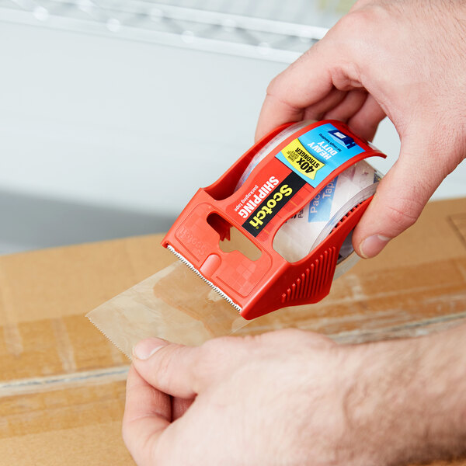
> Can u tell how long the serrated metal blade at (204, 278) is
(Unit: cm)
5.0
